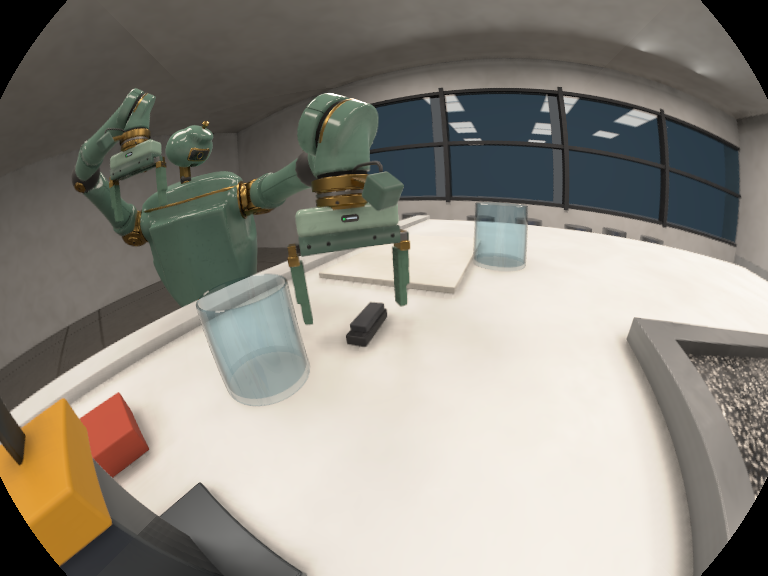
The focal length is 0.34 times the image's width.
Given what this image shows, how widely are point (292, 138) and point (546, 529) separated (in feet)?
19.094

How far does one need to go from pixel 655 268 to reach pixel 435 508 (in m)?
0.910

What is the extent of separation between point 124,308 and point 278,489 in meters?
5.030

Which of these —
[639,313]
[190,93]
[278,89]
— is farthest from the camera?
[278,89]

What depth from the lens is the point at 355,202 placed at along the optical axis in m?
0.248

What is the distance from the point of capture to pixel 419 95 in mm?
3209

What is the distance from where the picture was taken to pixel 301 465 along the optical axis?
151 mm

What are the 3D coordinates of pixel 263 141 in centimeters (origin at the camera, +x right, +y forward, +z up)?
(-278.5, 484.5, 338.6)

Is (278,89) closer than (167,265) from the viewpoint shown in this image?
No

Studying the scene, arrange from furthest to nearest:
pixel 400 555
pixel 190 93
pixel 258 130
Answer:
pixel 258 130 → pixel 190 93 → pixel 400 555

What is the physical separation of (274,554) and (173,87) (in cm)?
462.3

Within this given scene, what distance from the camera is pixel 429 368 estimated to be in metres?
0.253

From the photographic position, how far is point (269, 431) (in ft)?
0.590

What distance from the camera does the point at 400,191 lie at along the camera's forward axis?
20.1cm

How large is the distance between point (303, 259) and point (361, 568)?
63.1 cm

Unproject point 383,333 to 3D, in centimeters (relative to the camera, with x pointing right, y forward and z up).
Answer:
(-0.1, 32.4, -5.8)

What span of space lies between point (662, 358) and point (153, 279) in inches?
253.89

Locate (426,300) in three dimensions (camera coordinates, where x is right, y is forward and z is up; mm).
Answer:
(68, 408, -20)

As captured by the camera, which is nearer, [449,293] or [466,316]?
[466,316]

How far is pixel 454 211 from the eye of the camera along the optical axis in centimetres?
371.4

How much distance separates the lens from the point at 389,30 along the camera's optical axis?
1.983 meters

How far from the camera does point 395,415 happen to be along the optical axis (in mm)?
198

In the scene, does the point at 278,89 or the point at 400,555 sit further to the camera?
the point at 278,89
